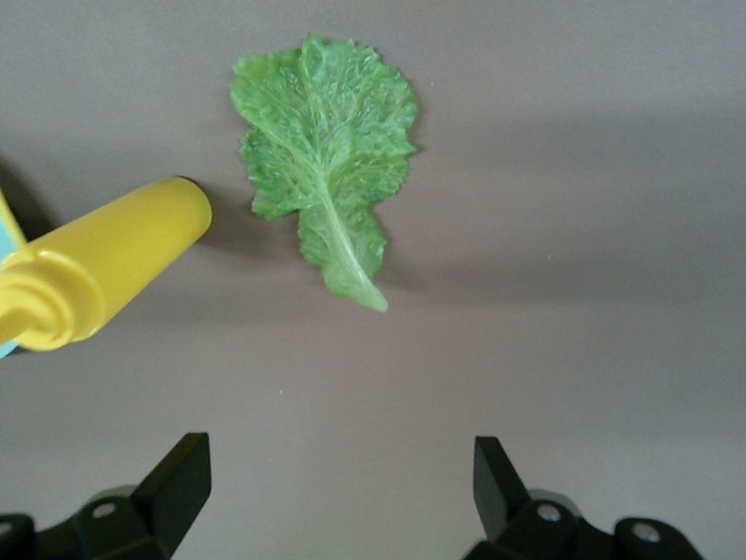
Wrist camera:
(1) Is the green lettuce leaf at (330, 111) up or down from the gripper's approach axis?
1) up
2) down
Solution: 1
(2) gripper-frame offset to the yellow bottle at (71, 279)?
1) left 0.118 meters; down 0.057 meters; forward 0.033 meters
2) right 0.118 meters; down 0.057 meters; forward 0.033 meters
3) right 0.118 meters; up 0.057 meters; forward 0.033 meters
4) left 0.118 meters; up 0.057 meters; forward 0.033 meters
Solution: 4
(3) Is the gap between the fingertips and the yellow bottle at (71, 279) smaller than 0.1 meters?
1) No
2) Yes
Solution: 1
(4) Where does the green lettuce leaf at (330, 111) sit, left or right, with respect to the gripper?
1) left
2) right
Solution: 1
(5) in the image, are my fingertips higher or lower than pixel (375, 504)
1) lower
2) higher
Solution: 2
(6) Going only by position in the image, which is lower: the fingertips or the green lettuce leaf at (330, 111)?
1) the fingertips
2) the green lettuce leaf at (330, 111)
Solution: 1
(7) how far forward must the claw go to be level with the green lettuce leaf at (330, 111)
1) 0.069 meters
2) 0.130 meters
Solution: 2
